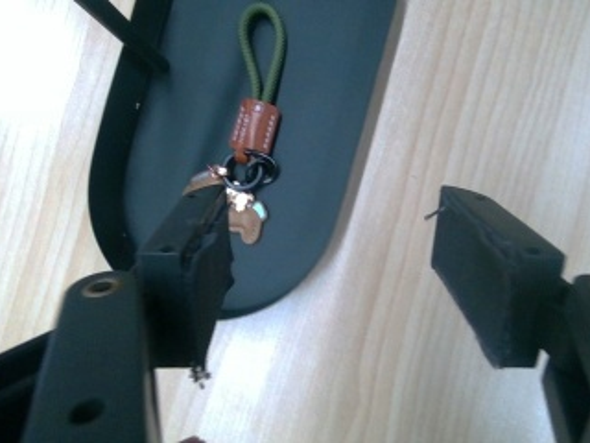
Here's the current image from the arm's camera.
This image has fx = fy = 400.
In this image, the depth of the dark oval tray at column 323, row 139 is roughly 25.3 cm.
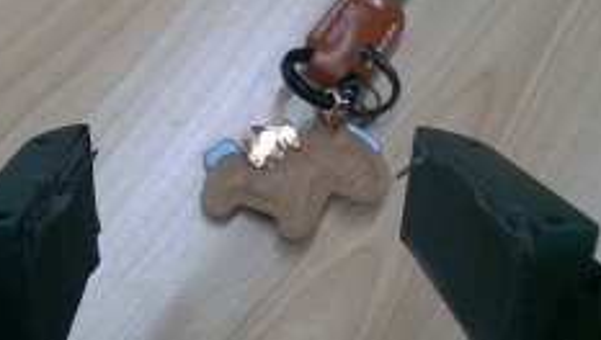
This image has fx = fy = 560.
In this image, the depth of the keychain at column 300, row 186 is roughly 17.7 cm.
